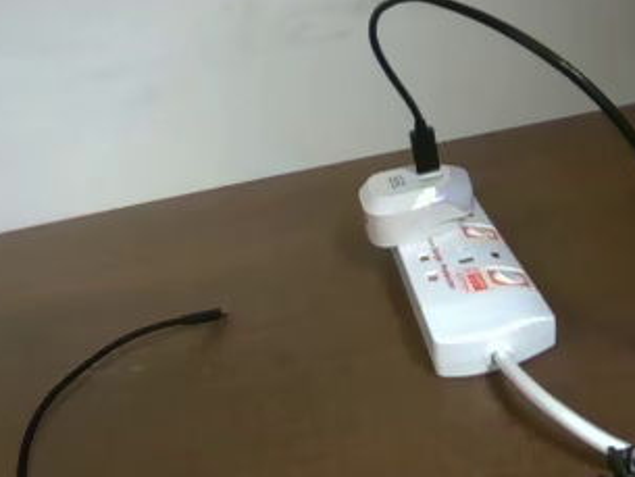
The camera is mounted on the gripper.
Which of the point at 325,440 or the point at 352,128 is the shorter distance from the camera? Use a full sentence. In the comparison between the point at 325,440 and the point at 352,128, the closer to the camera is the point at 325,440.
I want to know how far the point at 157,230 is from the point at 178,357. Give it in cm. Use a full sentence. Measured point to point, the point at 157,230 and the point at 178,357 are 18.9 centimeters apart.
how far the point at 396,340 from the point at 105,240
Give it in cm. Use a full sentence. The 3D distance between the point at 396,340 and the point at 105,240 comes to 29.7 centimeters.
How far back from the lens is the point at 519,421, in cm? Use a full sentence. The point at 519,421 appears at a camera distance of 31.6 centimeters.
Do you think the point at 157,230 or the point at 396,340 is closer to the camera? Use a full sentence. Out of the point at 157,230 and the point at 396,340, closest to the camera is the point at 396,340.
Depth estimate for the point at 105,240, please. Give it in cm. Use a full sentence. The point at 105,240 lies at roughly 56.7 centimeters from the camera.
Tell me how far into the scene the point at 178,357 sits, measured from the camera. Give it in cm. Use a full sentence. Measured from the camera, the point at 178,357 is 40.5 centimeters away.
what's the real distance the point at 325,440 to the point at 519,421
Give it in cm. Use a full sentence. Taking depth into account, the point at 325,440 and the point at 519,421 are 9.1 centimeters apart.
